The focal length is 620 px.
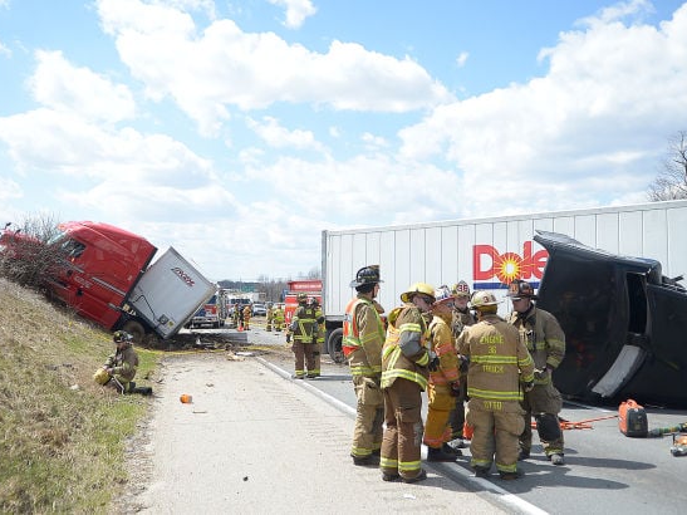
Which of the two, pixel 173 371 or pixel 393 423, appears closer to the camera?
pixel 393 423

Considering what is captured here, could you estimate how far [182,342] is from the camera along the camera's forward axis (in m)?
21.1

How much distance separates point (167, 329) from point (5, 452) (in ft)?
49.3

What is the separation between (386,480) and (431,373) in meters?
1.09

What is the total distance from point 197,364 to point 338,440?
9.25m

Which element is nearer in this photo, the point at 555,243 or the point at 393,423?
the point at 393,423

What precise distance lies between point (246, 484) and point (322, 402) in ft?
14.4

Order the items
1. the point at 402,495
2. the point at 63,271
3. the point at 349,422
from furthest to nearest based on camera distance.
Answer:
the point at 63,271 → the point at 349,422 → the point at 402,495

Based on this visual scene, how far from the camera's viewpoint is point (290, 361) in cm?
1672

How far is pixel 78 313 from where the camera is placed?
19.1m

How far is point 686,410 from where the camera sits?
29.0 feet

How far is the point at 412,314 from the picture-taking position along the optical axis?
5450 millimetres

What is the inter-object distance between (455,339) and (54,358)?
288 inches

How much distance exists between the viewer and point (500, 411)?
17.6 feet

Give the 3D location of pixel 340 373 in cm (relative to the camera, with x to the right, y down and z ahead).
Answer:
(-5, 250, 1334)

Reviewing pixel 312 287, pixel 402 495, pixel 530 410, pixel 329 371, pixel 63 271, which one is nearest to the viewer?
pixel 402 495

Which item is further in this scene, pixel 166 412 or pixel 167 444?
pixel 166 412

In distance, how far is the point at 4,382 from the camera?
7.11 m

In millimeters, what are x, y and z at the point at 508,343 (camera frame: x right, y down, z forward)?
(1458, 763, 5505)

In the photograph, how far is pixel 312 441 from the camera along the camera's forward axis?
6.83 meters

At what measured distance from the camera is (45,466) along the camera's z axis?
5.16 metres

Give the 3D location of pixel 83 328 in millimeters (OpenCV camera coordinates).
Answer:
(-7068, 1931, 16883)

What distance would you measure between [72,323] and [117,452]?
11.5m
